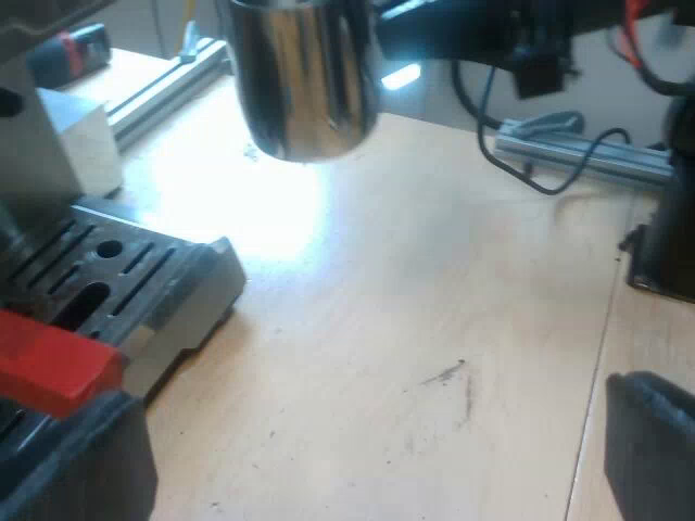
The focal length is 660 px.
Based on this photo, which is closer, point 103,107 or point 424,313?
point 424,313

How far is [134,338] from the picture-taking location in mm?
387

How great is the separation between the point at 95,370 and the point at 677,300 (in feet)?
1.428

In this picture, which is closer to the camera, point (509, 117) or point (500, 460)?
point (500, 460)

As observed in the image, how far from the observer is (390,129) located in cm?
66.7

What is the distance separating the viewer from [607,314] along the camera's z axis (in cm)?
48.5

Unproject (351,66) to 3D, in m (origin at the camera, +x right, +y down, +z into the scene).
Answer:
(-0.003, -0.108, 0.338)

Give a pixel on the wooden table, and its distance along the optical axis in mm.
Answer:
[434,304], 489 mm

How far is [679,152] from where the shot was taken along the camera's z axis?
1.489ft

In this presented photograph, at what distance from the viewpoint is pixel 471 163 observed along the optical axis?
0.625 m

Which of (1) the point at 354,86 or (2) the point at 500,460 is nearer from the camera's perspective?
(1) the point at 354,86

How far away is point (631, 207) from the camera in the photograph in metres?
0.576

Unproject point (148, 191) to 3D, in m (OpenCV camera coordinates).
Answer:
(-0.184, -0.076, 0.584)

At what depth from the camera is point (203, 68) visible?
28.37 inches

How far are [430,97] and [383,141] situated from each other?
3.13 inches

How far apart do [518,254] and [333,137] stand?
231 mm

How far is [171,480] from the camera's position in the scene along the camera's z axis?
15.07 inches

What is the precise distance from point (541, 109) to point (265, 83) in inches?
16.45
